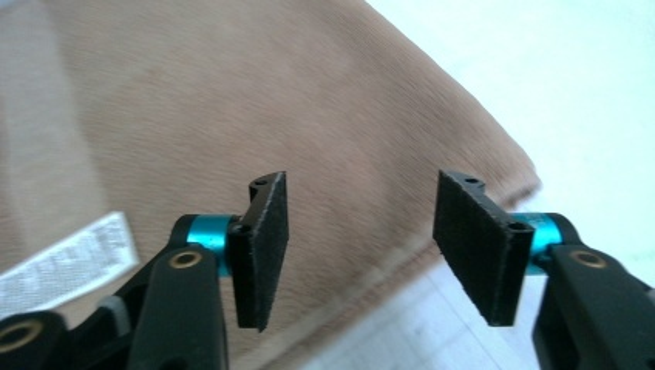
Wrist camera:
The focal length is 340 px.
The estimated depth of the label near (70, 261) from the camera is 6.7 in.
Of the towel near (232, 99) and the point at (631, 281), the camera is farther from the towel near (232, 99).
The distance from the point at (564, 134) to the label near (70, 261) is 10.3 in.
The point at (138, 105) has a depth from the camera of 8.4 in.
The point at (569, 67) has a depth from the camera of 7.6 in.
